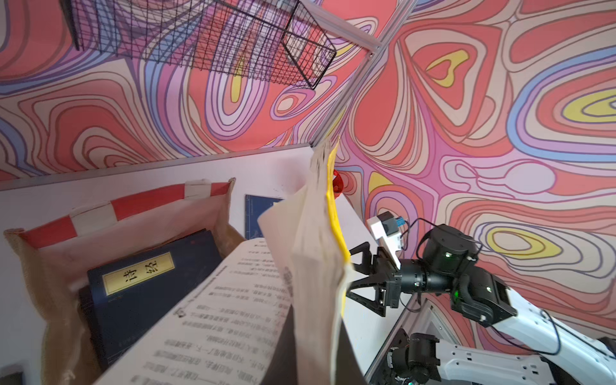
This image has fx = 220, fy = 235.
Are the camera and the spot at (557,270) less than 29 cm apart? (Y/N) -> N
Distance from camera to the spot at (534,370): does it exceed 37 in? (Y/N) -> N
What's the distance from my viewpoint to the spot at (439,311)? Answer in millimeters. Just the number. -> 809
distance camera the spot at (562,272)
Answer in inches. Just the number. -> 22.1
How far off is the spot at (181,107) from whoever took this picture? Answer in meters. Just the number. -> 0.536
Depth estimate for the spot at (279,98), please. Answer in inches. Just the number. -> 27.8
